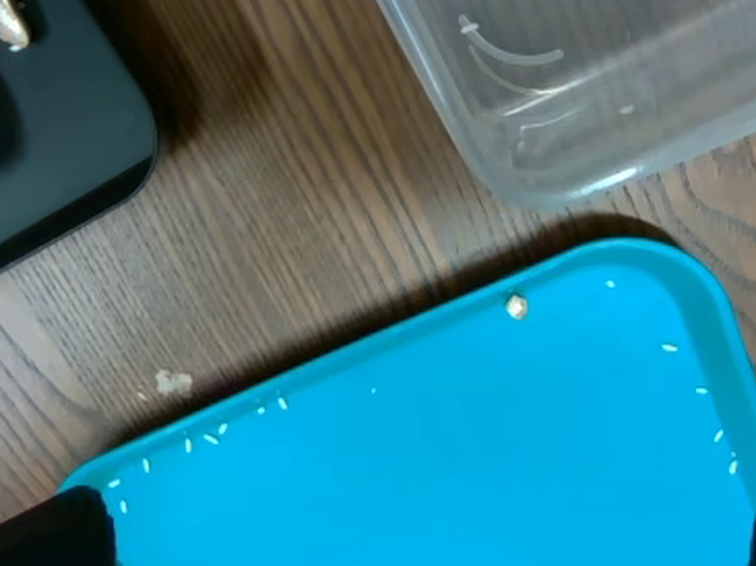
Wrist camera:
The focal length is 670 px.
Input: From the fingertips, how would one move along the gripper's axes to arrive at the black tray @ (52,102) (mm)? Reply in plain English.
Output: To touch the black tray, the robot must shift its gripper 137 millimeters left, 27 millimeters up and 173 millimeters forward.
